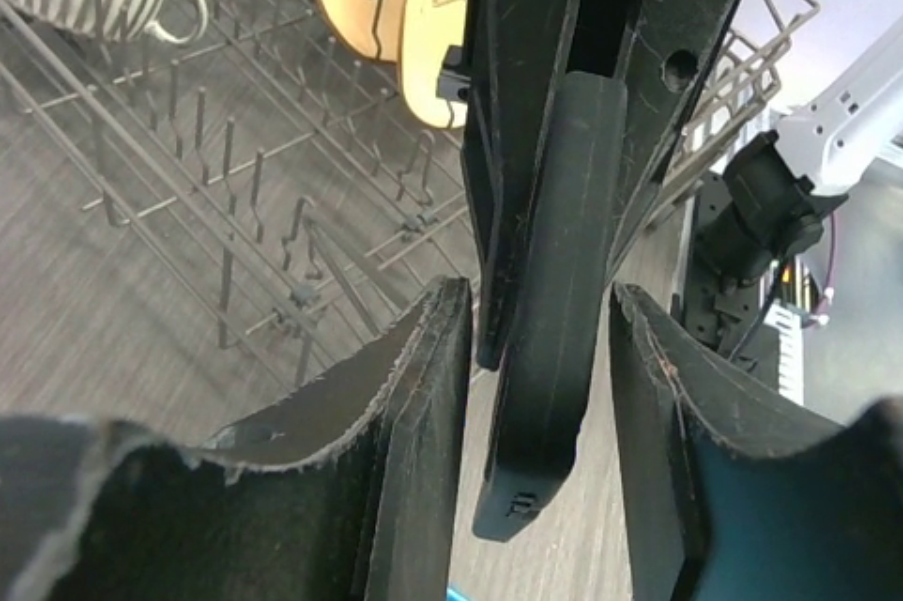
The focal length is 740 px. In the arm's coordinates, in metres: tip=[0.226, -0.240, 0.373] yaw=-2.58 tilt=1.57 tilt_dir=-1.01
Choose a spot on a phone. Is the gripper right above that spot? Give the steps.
Phone: at (552, 308)
Going straight down, the gripper lands at: (537, 289)
Error right in the picture: about -0.007 m, ignoring height (the point only appears right of the landing spot because of the viewpoint)
Error up in the picture: about -0.022 m
Picture right, in the arm's axes = (cos(yaw), sin(yaw)) = (cos(-2.58), sin(-2.58)) = (-0.846, -0.533)
Picture up, in the arm's axes = (-sin(yaw), cos(yaw)) = (0.533, -0.846)
Move = error right * picture right + error up * picture up = -0.007 * (-0.846, -0.533) + (-0.022) * (0.533, -0.846) = (-0.006, 0.022) m
New position = tip + move = (0.226, -0.240) + (-0.006, 0.022) = (0.220, -0.218) m
Length of the move = sqrt((-0.006)^2 + 0.022^2) = 0.023 m
Lined up (within 0.02 m)? 0.023 >= 0.02, so no
